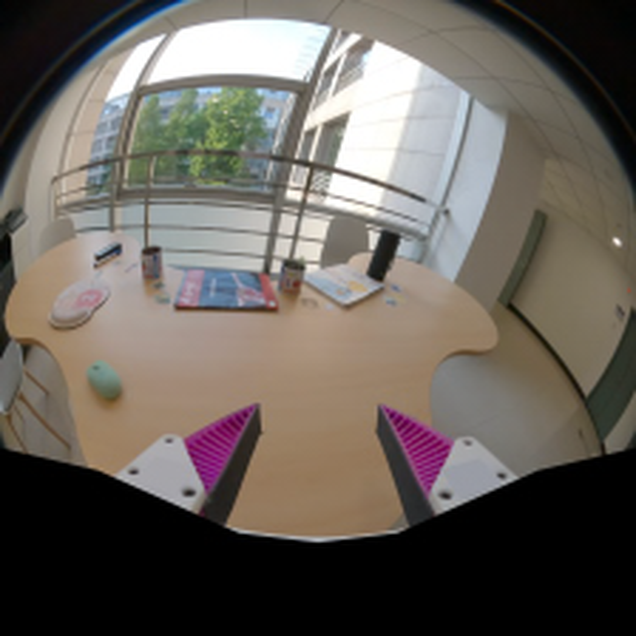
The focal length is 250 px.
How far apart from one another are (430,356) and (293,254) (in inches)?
64.41

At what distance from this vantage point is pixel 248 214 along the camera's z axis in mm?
1858

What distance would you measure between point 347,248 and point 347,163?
88.9cm

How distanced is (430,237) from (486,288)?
829 mm

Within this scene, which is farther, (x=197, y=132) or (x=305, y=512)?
(x=197, y=132)

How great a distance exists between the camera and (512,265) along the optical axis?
2071mm

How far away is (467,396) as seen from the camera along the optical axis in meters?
1.724

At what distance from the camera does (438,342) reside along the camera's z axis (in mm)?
735

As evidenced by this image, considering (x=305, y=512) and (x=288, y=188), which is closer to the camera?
(x=305, y=512)

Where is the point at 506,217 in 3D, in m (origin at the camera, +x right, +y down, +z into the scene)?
(1.803, -0.957, 1.700)

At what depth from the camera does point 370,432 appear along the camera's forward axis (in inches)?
16.33

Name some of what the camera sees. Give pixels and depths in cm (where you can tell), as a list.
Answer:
- pale green mouse [106, 379]
- table [313, 356]: 54.8 cm

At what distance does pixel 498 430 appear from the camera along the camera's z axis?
1437 millimetres

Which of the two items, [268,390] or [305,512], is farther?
[268,390]

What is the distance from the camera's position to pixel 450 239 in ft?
6.786

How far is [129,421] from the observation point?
0.952 ft

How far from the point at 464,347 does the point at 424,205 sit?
6.258ft

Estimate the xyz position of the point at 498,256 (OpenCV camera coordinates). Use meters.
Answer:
(1.824, -0.610, 1.972)
